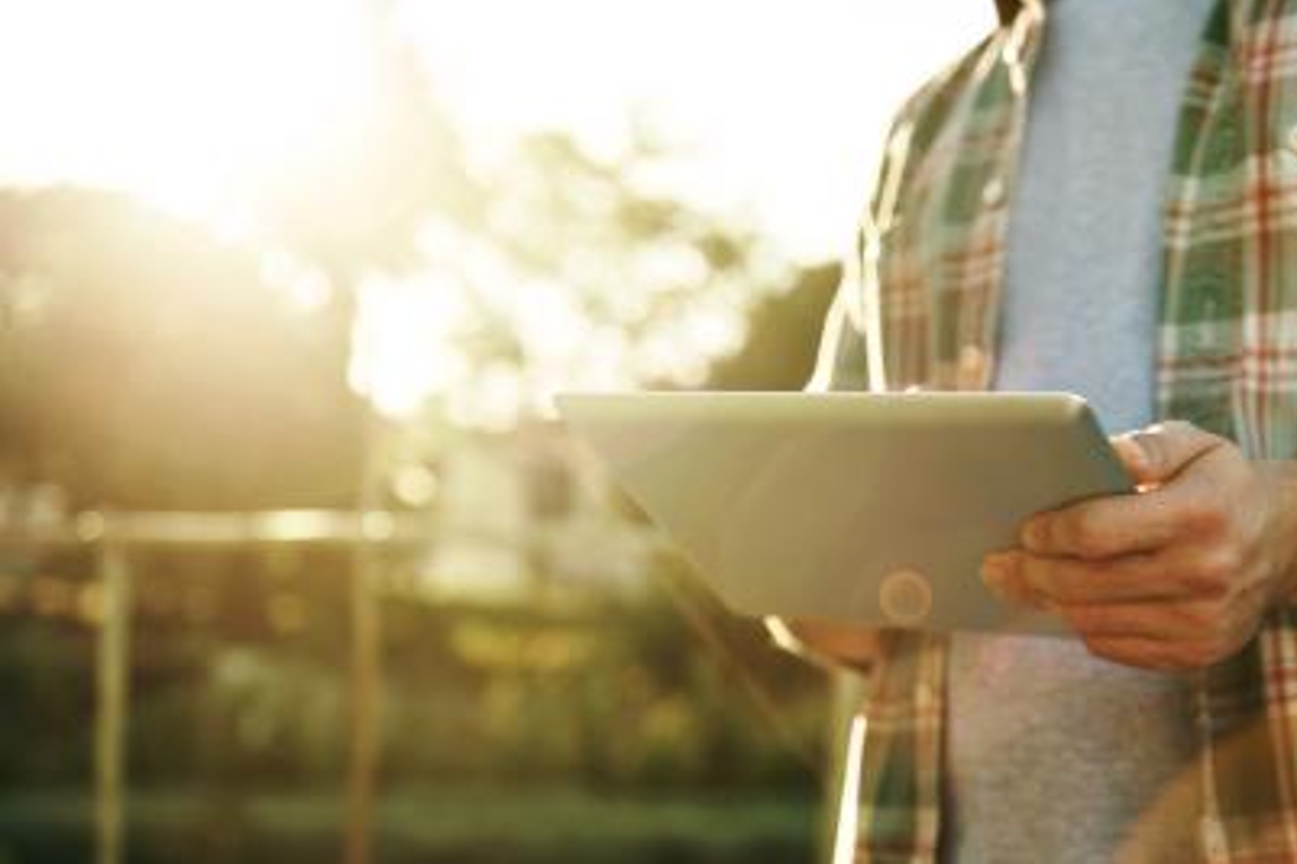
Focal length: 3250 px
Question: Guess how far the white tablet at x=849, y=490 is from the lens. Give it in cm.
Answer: 141 cm

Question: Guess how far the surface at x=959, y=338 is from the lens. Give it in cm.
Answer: 172 cm

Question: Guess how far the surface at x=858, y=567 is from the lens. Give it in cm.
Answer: 151 cm

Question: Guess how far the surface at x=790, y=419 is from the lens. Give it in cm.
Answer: 135 cm

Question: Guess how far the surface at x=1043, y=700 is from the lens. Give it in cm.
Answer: 161 cm

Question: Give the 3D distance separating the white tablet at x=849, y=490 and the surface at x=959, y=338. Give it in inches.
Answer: 13 in

